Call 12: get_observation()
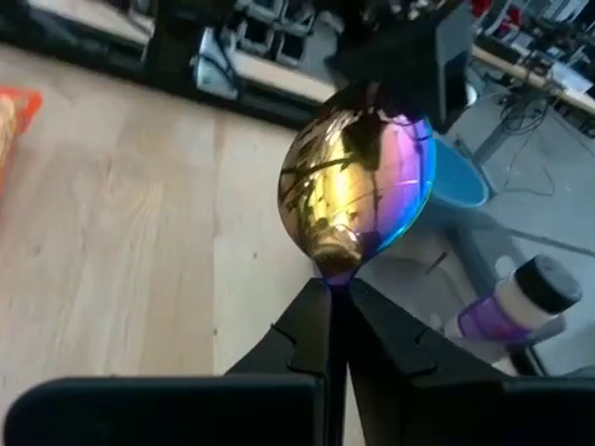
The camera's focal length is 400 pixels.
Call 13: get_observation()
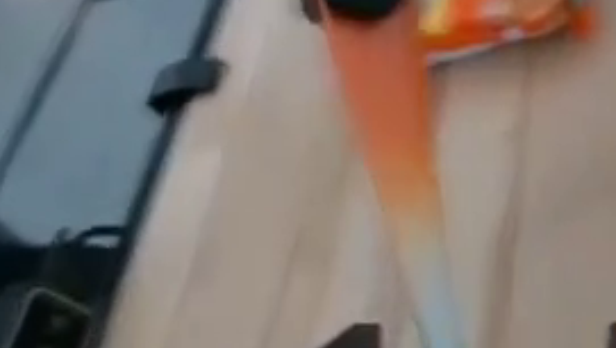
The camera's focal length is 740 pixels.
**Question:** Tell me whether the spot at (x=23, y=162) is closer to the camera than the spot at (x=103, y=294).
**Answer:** No

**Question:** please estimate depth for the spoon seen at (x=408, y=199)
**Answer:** Approximately 11.0 cm

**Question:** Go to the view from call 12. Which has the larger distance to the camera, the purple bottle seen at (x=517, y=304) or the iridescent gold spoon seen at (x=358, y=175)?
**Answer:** The purple bottle

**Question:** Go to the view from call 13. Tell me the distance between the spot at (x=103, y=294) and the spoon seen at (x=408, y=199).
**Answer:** Approximately 35.1 cm

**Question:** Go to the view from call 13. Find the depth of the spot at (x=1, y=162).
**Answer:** Approximately 228.4 cm

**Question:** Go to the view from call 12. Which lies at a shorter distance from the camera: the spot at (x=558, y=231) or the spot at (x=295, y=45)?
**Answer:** The spot at (x=295, y=45)

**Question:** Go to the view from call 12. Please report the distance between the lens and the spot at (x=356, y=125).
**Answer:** Approximately 10.9 cm

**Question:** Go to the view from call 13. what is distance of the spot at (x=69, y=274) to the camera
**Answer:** Approximately 41.9 cm

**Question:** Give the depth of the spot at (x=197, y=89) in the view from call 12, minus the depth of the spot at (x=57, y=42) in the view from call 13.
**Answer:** -203.8 cm

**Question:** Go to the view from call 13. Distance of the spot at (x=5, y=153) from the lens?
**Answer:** Approximately 231.0 cm

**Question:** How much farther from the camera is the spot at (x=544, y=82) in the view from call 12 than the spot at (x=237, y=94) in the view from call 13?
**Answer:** 174.1 cm

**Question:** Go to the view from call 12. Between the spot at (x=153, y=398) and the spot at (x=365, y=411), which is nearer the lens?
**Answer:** The spot at (x=153, y=398)

